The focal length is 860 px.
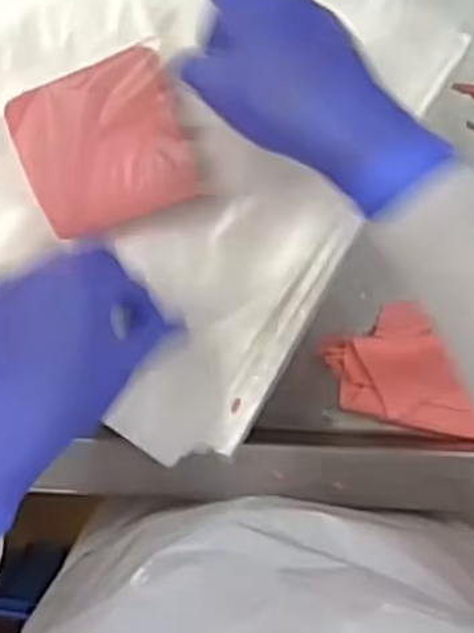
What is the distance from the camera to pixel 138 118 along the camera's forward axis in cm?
47.6

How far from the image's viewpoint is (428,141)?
15.15 inches

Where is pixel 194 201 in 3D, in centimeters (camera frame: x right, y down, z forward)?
(-2.5, -6.8, 49.8)

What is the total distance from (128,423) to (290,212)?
0.157 metres

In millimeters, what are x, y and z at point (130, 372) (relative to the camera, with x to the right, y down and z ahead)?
(-54, 27, 431)

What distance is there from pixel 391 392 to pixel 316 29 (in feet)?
0.800

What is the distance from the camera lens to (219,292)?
500 millimetres

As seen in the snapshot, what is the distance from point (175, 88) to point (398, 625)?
29.6 centimetres

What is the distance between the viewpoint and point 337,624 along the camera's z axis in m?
0.316

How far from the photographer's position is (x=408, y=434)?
573 mm

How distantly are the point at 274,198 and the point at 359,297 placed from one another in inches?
4.02

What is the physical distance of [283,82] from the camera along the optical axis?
40.0 centimetres

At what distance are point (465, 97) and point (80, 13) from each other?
0.248 metres

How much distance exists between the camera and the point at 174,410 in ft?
1.679

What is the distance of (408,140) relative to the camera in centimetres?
38.3

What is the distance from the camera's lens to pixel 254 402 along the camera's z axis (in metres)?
0.510

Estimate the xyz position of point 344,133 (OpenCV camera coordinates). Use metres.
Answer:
(0.047, -0.082, 0.385)
